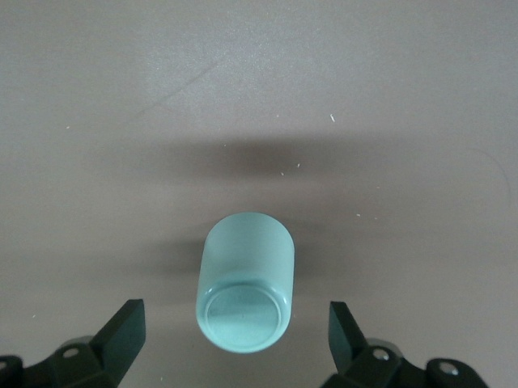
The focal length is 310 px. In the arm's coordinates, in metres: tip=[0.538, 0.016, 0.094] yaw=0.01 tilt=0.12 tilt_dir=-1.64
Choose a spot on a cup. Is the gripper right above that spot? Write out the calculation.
Cup: pixel (247, 276)
Going straight down, the gripper lands at: (241, 297)
Offset right in the picture ≈ 0.003 m
Offset up in the picture ≈ 0.011 m
Picture right, in the arm's axes = (cos(yaw), sin(yaw)) = (cos(0.01), sin(0.01)) = (1.000, 0.010)
Picture up, in the arm's axes = (-sin(yaw), cos(yaw)) = (-0.010, 1.000)
Move = offset right * picture right + offset up * picture up = 0.003 * (1.000, 0.010) + 0.011 * (-0.010, 1.000) = (0.003, 0.011) m
Target = tip + move = (0.538, 0.016) + (0.003, 0.011) = (0.541, 0.027) m
Distance to move = sqrt(0.003^2 + 0.011^2) = 0.011 m
Lined up (within 0.02 m)? 0.011 < 0.02, so yes
